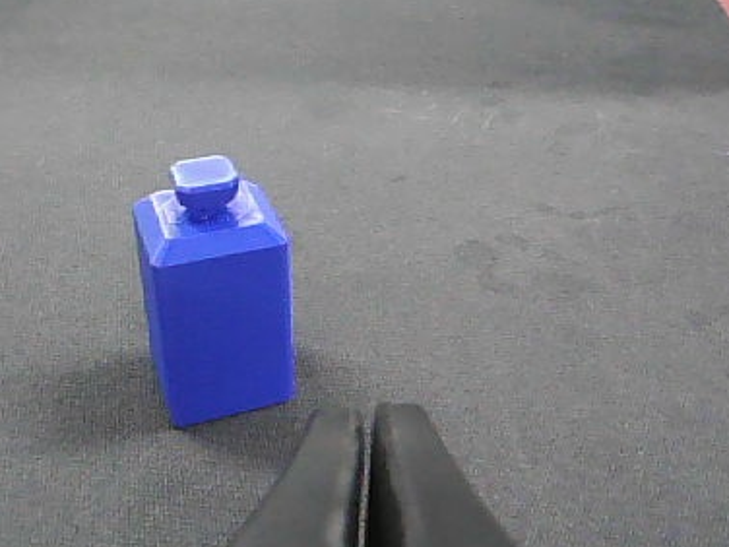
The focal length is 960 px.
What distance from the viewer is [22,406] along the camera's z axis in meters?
0.355

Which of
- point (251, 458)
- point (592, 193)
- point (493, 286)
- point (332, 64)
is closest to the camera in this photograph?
point (251, 458)

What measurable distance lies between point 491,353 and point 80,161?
10.49 inches

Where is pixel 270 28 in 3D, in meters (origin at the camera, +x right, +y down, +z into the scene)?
(-0.071, -0.185, 0.717)

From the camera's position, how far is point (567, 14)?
749mm

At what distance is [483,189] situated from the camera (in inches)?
19.76

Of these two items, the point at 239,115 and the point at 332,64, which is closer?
the point at 239,115

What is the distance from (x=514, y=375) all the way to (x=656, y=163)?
212mm

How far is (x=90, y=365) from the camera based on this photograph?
375 mm

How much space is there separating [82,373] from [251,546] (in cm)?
29.7

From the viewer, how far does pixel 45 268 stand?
1.424ft

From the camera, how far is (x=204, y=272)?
0.314 m

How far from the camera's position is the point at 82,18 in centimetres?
72.9

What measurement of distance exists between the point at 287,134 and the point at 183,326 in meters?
0.257

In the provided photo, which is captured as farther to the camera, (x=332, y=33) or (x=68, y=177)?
(x=332, y=33)

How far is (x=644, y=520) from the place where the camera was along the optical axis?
0.311 metres

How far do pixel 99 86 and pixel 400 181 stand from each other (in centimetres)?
22.8

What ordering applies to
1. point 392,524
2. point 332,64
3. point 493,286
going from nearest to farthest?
point 392,524 < point 493,286 < point 332,64

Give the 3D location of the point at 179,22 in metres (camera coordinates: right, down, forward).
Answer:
(-0.141, -0.192, 0.727)

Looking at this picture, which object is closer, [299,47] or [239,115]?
[239,115]

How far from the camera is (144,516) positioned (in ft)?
1.020

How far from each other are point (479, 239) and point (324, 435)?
0.351 metres

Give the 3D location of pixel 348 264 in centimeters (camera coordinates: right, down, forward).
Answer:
(-0.7, -0.4, 43.7)
